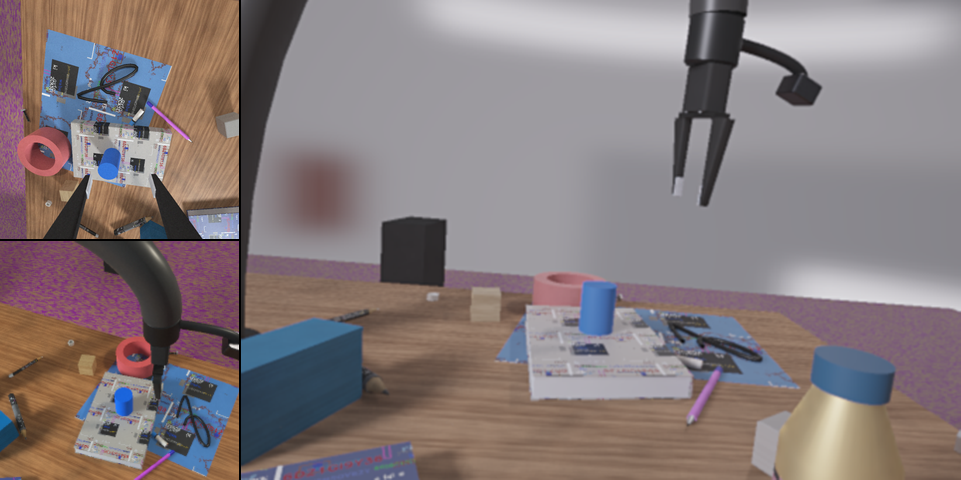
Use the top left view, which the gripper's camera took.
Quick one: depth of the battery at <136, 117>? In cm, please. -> approximately 31.3 cm
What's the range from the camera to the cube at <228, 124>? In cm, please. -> approximately 27.1 cm
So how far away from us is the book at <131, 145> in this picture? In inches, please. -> approximately 12.7 in
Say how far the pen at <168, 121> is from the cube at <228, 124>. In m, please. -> approximately 0.109 m
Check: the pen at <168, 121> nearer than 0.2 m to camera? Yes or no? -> no
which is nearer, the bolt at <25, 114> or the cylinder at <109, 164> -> the cylinder
